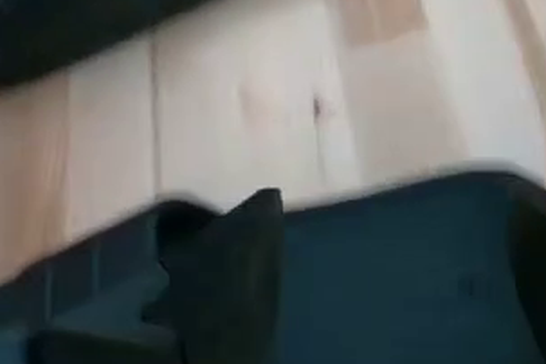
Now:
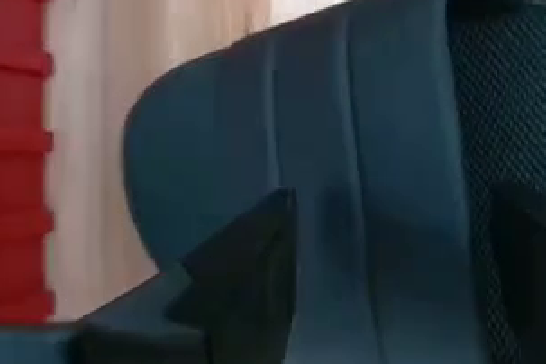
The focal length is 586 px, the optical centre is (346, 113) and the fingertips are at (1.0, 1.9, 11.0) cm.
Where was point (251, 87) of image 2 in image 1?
[37, 296]
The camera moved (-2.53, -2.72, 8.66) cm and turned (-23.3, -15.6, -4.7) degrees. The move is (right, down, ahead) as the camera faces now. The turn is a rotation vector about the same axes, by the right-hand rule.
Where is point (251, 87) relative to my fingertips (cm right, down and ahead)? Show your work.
Same point in image 1: (37, 296)
Lens distortion: small
Without the rotation = (37, 296) rotated by (23.3, 15.6, 4.7) degrees = (224, 29)
Parallax in y = 29 − 87 = -58 px
Pixels from centre = 29 − 113 = -84 px
Depth = (focal length × move down − pixels from centre × move ahead) ÷ parallax = (586 × (-2.72) − (-84) × 8.66) ÷ (-58) = (-1593.92 − (-727.44)) ÷ (-58) = -866.48 ÷ (-58) = 14.9 cm
Right of the camera = (x − centre x) × depth ÷ focal length = (251 − 346) × 14.9 ÷ 586 = -2.4 cm
Down from the camera = (y − centre y) × depth ÷ focal length = (87 − 113) × 14.9 ÷ 586 = -0.7 cm
Offset = (right, down, depth) − fingertips = (-2.4, -0.7, 14.9) − (1.0, 1.9, 11.0) = (-3.4, -2.6, 3.9) cm
Between the fingers? no
